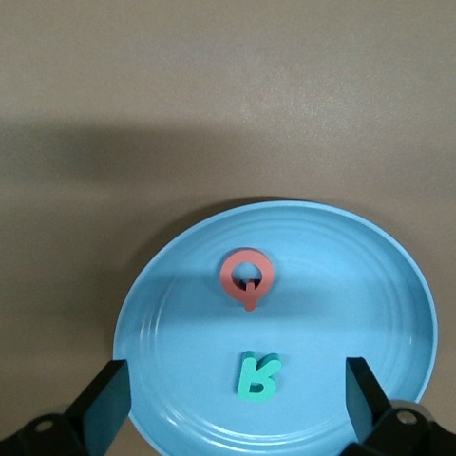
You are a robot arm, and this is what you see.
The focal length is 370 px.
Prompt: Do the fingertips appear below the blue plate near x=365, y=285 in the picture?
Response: Yes.

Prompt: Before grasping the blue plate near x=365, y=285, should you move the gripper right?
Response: Yes.

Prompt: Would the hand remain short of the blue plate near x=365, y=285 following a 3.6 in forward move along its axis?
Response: No.

